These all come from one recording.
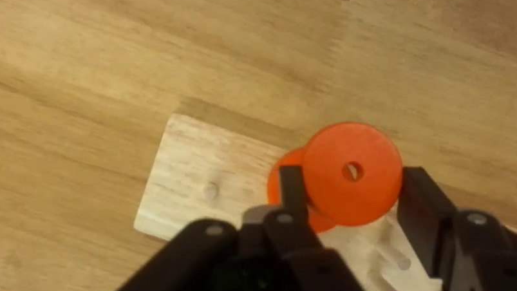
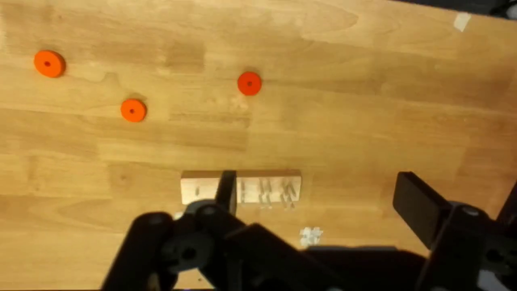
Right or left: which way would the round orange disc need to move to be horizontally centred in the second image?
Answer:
right
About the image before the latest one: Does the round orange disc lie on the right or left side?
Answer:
right
